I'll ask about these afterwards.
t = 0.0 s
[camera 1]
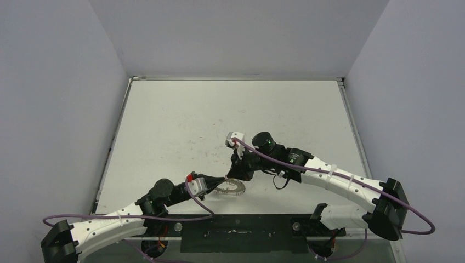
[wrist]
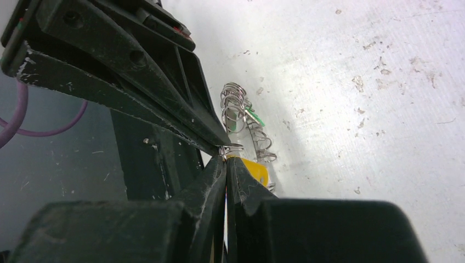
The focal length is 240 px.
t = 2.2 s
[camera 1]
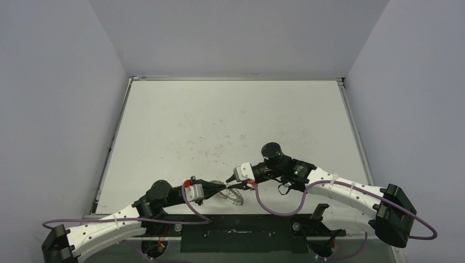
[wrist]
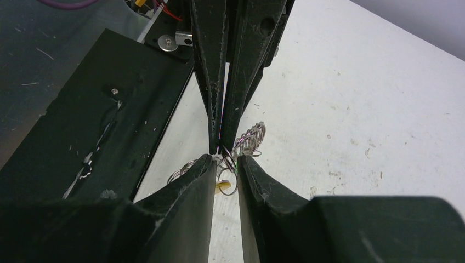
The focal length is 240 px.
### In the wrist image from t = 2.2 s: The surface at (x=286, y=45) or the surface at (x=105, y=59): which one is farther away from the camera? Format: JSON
{"value": "surface at (x=286, y=45)"}

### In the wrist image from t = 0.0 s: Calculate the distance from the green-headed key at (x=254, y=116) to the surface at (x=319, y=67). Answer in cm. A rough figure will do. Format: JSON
{"value_cm": 11}

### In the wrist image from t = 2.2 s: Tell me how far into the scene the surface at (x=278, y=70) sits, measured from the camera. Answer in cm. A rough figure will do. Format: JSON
{"value_cm": 41}

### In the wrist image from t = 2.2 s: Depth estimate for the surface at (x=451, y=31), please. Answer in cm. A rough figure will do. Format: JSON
{"value_cm": 58}

